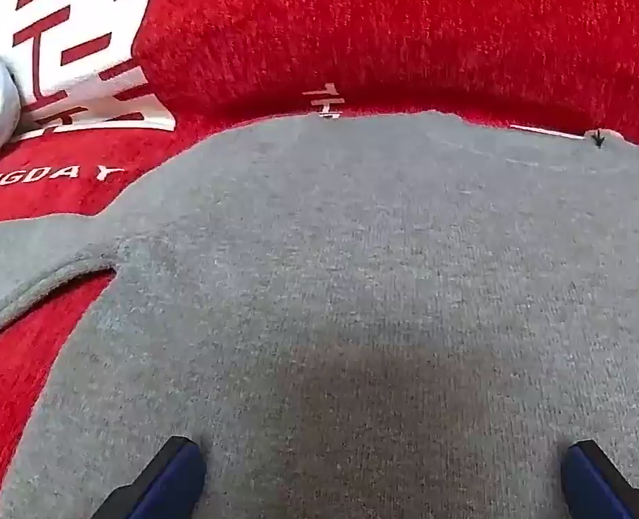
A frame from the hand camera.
**Question:** hey which is further back, the point at <593, 179> or the point at <84, 368>
Format: JSON
**Answer:** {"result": "point at <593, 179>"}

**Question:** From where this photo was taken, how far away is the point at <629, 146>? (Unit: m) Format: JSON
**Answer:** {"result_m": 0.262}

**Question:** From the camera, how far is the point at <278, 294>? (Unit: m) Format: JSON
**Answer:** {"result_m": 0.154}

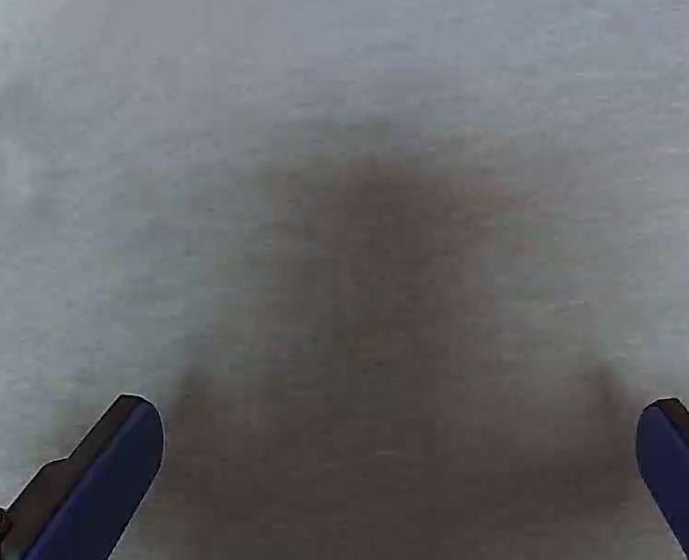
**Question:** hey which is further back, the point at <684, 482> or the point at <168, 462>
Format: JSON
**Answer:** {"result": "point at <168, 462>"}

**Question:** From where this photo was taken, how far away is the point at <436, 230>? (Unit: m) Format: JSON
**Answer:** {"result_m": 0.153}

**Question:** From the camera, how far is the point at <71, 397>? (Unit: m) Format: JSON
**Answer:** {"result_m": 0.138}

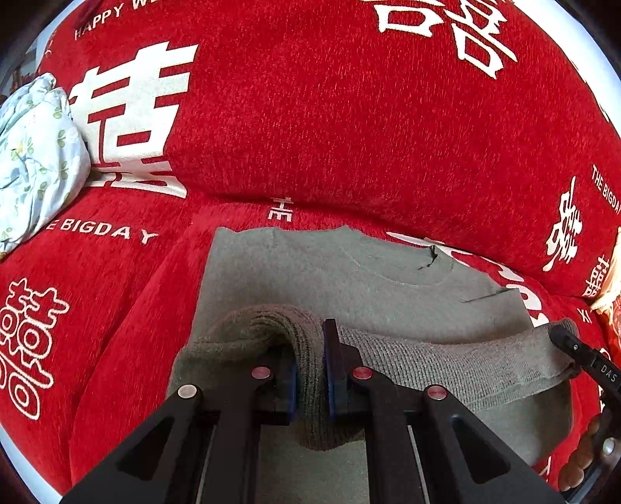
**Question:** hey which is further back, the point at <292, 452> or the point at <239, 132>
Format: JSON
**Answer:** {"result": "point at <239, 132>"}

**Question:** From where this photo was taken, how far away is the point at <217, 145>? (Unit: m) Format: JSON
**Answer:** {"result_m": 0.262}

**Question:** From the camera, how far is the point at <164, 321>? (Unit: m) Format: JSON
**Answer:** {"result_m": 0.192}

